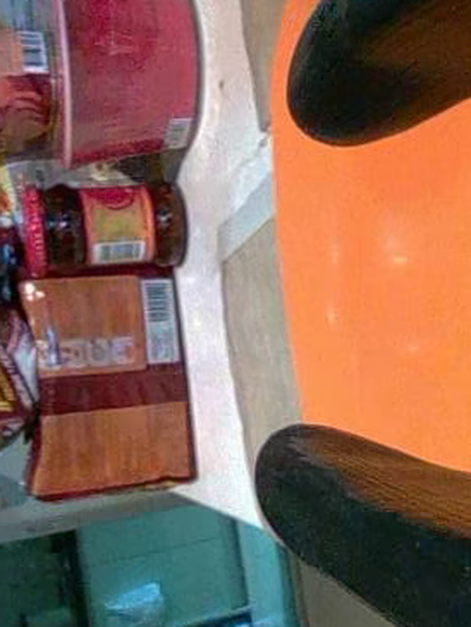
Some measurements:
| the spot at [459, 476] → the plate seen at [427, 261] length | 15 centimetres |
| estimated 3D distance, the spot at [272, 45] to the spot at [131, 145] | 14 centimetres |
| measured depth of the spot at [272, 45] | 33 centimetres |
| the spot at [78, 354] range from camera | 50 centimetres |
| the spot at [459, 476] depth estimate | 8 centimetres |
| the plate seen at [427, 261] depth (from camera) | 22 centimetres |
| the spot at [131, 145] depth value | 44 centimetres |
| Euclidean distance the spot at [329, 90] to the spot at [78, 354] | 43 centimetres |
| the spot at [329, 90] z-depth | 9 centimetres |
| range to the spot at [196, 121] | 45 centimetres |
